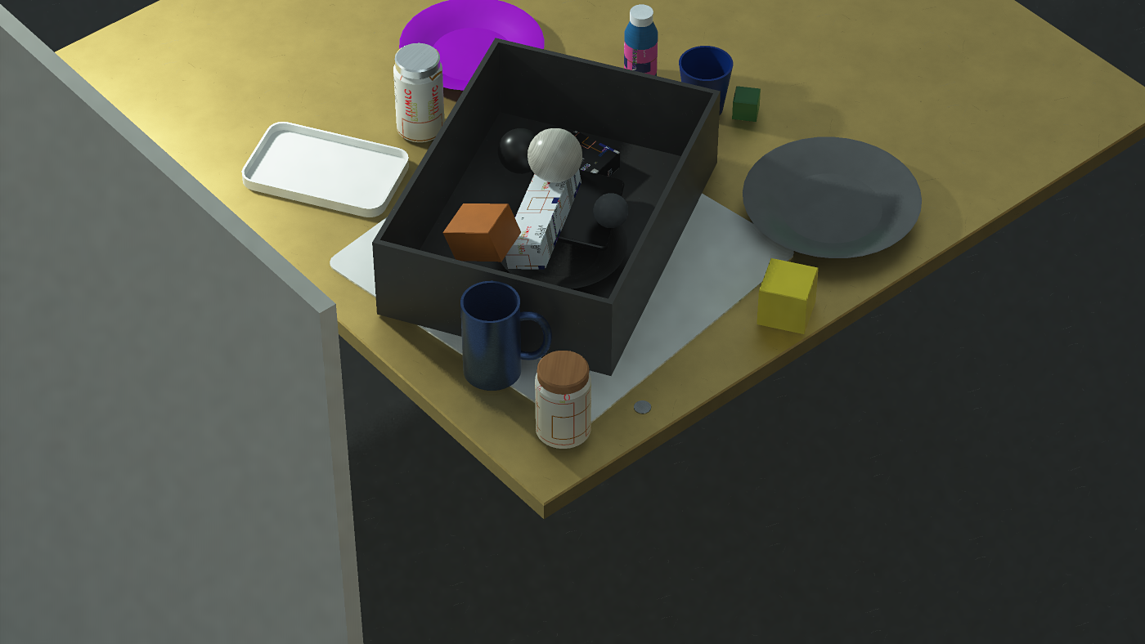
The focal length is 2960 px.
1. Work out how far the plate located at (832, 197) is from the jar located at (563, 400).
55 cm
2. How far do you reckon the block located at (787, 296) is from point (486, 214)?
37 cm
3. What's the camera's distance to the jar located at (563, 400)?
335 cm
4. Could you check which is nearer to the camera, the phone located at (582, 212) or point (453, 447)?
The phone located at (582, 212)
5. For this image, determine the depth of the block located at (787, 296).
351 cm
